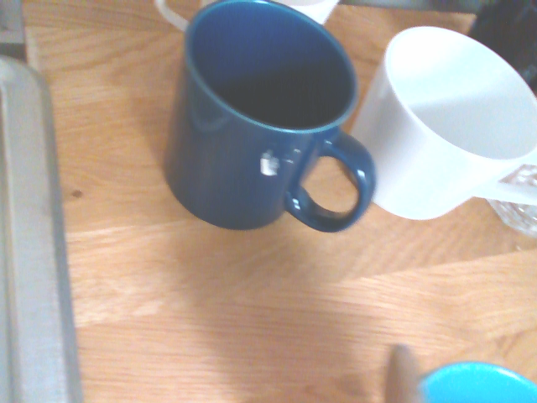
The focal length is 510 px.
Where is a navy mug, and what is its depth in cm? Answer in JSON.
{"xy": [252, 127], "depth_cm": 23.2}
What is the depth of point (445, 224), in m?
0.37
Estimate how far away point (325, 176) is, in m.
0.36
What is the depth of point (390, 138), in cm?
31.4
